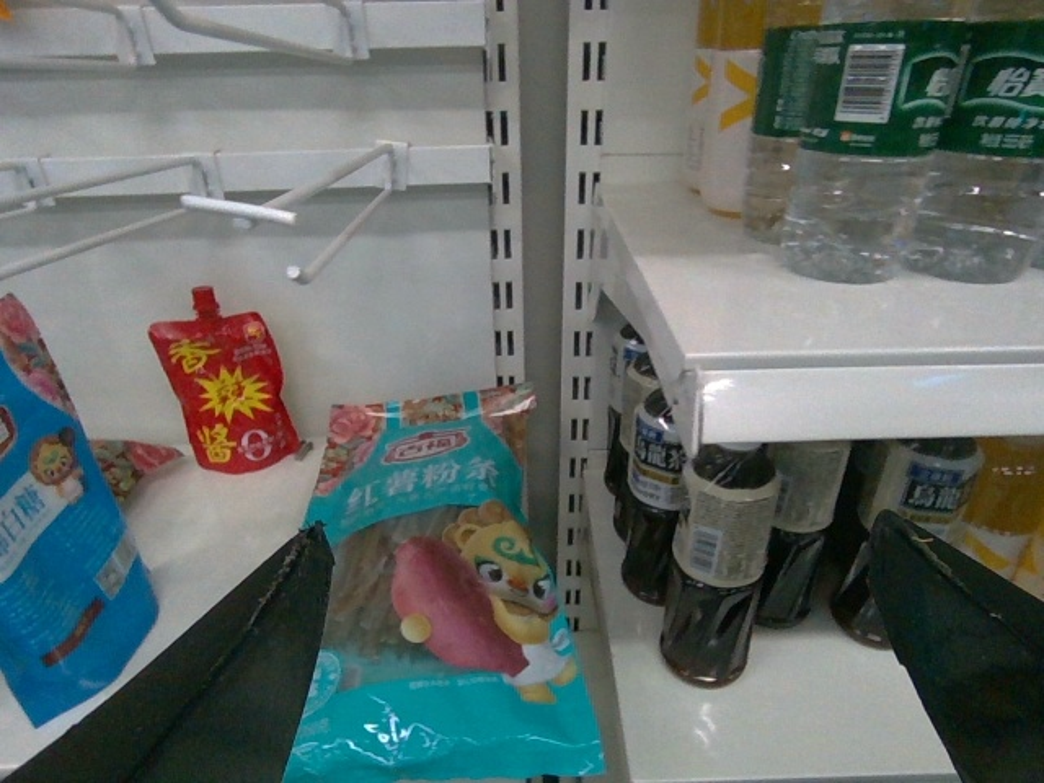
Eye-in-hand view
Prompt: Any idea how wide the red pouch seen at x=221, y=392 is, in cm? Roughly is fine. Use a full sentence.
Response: For the red pouch seen at x=221, y=392, the width is 9 cm.

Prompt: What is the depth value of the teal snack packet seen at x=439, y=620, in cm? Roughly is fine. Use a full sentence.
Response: The camera sees the teal snack packet seen at x=439, y=620 at a depth of 40 cm.

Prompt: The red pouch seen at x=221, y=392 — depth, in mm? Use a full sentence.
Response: The red pouch seen at x=221, y=392 is at a depth of 578 mm.

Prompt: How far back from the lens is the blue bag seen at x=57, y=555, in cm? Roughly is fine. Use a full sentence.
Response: The camera sees the blue bag seen at x=57, y=555 at a depth of 39 cm.

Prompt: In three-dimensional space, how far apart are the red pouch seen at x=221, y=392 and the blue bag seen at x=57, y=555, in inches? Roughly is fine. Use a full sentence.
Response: The direct distance between the red pouch seen at x=221, y=392 and the blue bag seen at x=57, y=555 works out to 9 in.

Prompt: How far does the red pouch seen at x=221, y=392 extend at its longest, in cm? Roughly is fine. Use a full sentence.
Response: From one end to the other, the red pouch seen at x=221, y=392 is roughly 18 cm.

